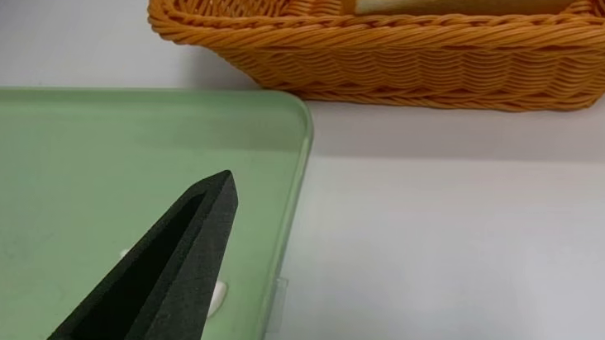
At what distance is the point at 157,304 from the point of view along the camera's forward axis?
0.265ft

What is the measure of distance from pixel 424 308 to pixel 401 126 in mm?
126

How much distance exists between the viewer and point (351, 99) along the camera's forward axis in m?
0.36

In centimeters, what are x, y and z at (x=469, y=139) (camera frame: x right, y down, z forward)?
(10.4, -1.9, 32.4)

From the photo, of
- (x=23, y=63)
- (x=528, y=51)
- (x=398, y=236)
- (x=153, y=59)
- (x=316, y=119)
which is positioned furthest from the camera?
(x=23, y=63)

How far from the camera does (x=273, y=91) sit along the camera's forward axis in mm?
365

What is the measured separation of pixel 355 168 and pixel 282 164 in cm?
4.6

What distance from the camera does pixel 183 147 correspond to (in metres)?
0.37

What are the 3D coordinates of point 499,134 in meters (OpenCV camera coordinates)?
(0.123, -0.022, 0.322)

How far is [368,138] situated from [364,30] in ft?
0.29

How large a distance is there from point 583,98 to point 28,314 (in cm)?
34.0

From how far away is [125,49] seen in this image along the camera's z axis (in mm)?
451

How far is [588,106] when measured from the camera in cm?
31.5

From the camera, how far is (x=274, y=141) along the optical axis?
355mm

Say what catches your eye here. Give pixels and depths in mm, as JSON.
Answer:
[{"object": "tray", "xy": [66, 181], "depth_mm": 373}]

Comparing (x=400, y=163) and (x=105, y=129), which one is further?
(x=105, y=129)

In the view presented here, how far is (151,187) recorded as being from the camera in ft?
1.16

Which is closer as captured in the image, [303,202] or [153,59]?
[303,202]
